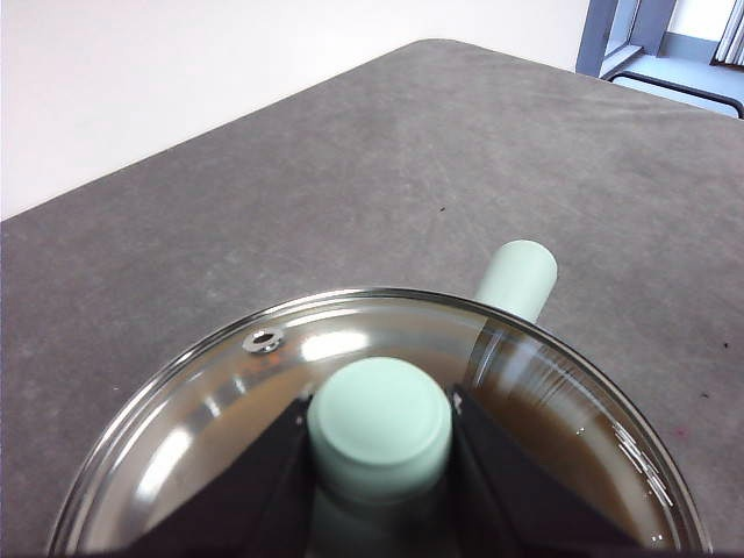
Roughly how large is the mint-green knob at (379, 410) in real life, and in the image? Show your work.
Real size ≈ 3.1 cm
Edge pixels: (379, 357), (379, 502)
Size in pixels = 502 − 357 = 145 px
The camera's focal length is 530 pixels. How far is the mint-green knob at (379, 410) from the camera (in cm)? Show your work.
Distance from the camera = focal length × real size ÷ size in pixels = 530 × 3.1 ÷ 145 = 11.3 cm
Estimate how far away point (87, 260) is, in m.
0.431
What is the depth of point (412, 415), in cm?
10.8
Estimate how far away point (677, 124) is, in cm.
60.9
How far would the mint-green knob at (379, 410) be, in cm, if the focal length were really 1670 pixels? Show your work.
Distance from the camera = focal length × real size ÷ size in pixels = 1670 × 3.1 ÷ 145 = 35.7 cm
